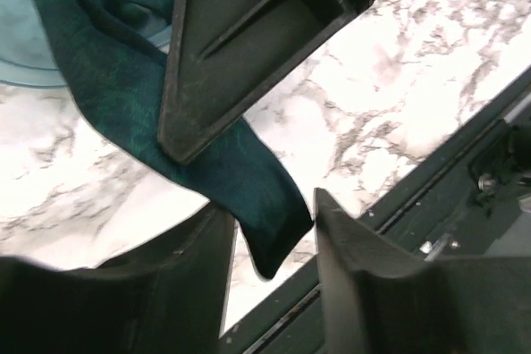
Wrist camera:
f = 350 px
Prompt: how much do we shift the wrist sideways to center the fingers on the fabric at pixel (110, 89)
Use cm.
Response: Estimate: 5.5 centimetres to the left.

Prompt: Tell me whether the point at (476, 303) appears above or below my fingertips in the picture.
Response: The point at (476, 303) appears below the fingertips in the picture.

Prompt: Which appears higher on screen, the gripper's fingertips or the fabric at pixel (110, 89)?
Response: In the image, the fabric at pixel (110, 89) appears higher than the gripper's fingertips.

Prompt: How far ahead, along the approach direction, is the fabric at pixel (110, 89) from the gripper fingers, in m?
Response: 0.012 metres or so.

